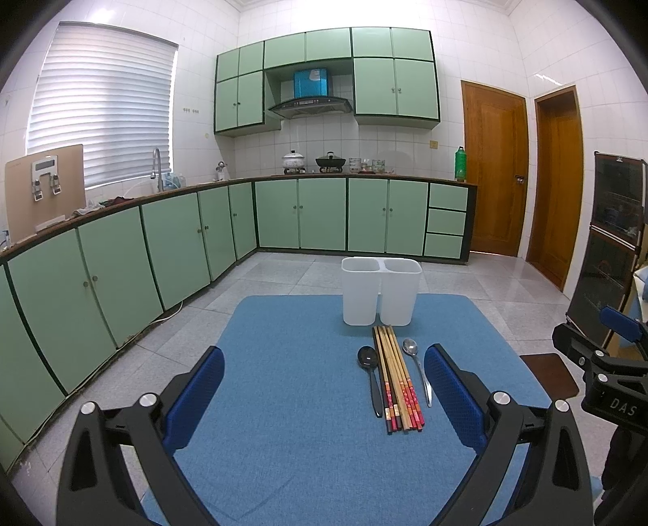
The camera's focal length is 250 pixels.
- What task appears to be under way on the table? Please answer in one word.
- Sorting
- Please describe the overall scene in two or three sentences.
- The scene shows a kitchen with green cabinets, white tiled walls and brown wooden doors. In the foreground, a table with a blue surface holds a white two-part container, several chopsticks and two spoons. Black robotic grippers with blue pads are visible around the table.
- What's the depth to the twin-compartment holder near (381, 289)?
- 1.5 feet.
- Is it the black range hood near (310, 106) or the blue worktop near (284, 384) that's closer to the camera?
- The blue worktop.
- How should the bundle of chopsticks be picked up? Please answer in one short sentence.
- Grip the chopsticks gently around the middle so that they stay together and do not scatter.
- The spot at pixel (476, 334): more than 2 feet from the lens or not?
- No.
